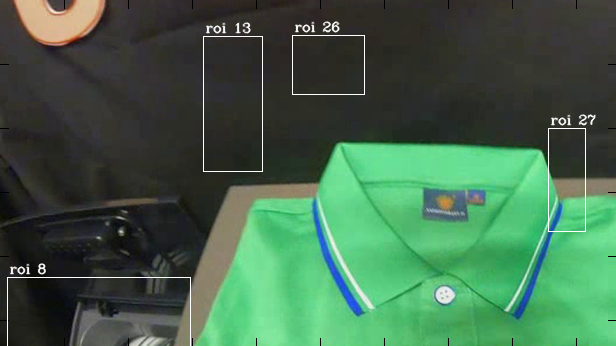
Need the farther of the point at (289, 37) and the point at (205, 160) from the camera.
The point at (205, 160).

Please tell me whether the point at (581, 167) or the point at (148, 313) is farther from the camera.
The point at (581, 167).

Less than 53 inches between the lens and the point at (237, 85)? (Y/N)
Y.

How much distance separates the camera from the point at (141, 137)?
Roughly 29.8 inches.

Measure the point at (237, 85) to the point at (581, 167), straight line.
Roughly 25.7 inches.

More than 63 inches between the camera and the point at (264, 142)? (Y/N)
N.

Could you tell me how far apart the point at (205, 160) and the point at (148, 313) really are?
Roughly 14.6 inches.

